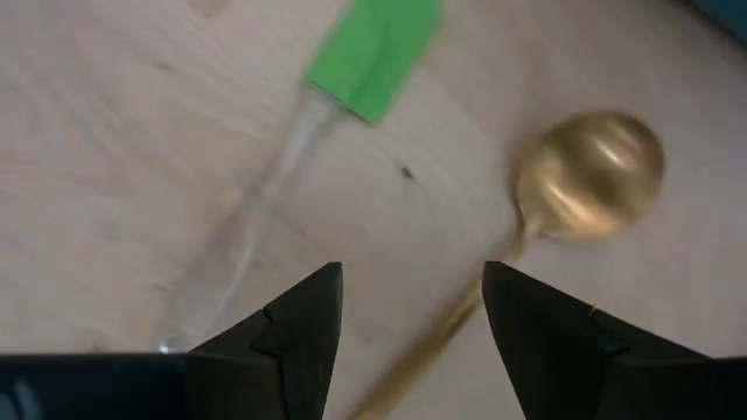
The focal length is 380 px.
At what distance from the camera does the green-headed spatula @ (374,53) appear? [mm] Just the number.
146
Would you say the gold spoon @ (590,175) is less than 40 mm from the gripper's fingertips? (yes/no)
no
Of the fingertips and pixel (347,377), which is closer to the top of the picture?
the fingertips
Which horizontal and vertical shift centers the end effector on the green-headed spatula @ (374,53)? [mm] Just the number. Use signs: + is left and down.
(12, -62)
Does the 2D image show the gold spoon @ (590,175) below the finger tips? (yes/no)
no
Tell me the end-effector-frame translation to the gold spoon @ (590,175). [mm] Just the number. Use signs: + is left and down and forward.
(-67, -20, 38)
